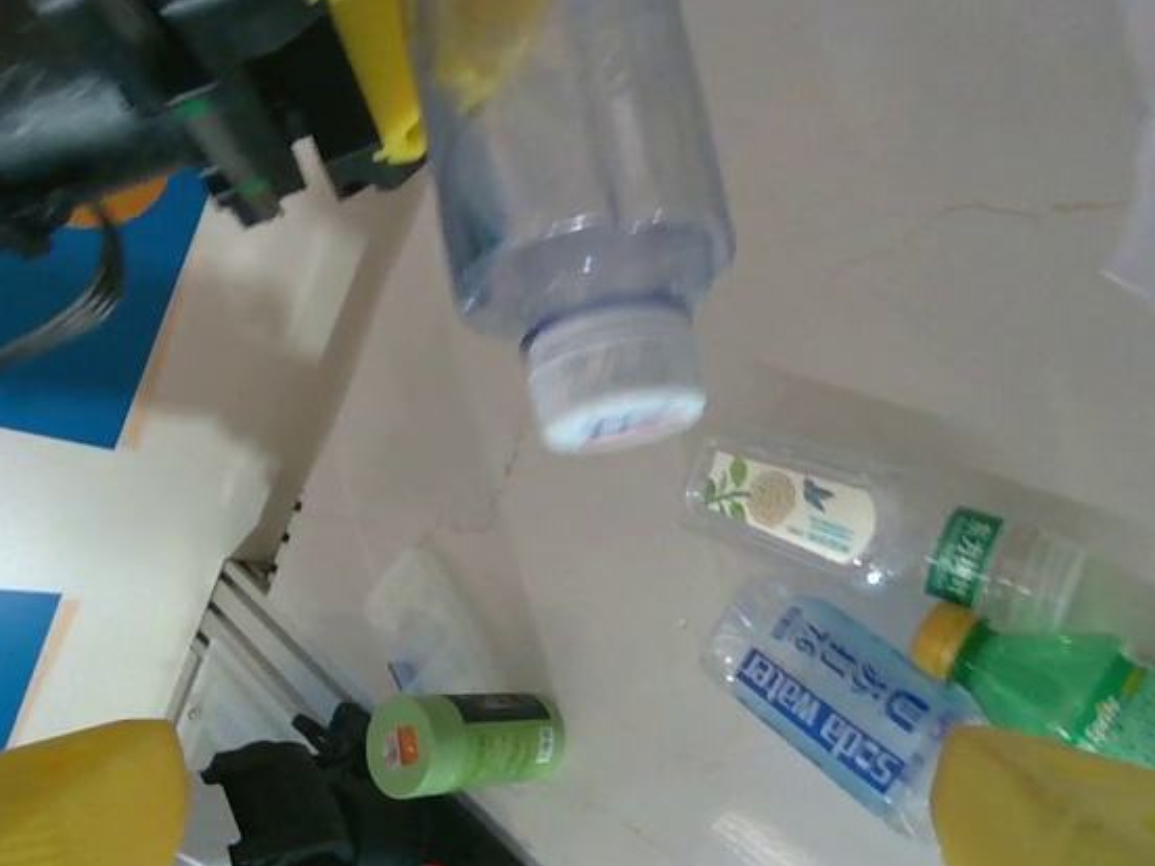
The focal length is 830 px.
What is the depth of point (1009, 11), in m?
0.394
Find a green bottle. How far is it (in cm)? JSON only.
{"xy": [1097, 689], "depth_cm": 27.9}
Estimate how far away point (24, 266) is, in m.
0.541
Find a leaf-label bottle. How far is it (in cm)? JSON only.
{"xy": [794, 500], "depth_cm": 35.3}
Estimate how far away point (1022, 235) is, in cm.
37.2
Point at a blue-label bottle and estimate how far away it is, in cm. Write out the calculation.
Position in the image: (835, 689)
Endpoints: (806, 755), (885, 640)
Size in the image = √((885 − 806)² + (755 − 640)²) = 140 px
Actual size ≈ 5.7 cm
Distance = focal length × actual size / size in the image = 830 × 5.7 / 140 = 33.8 cm
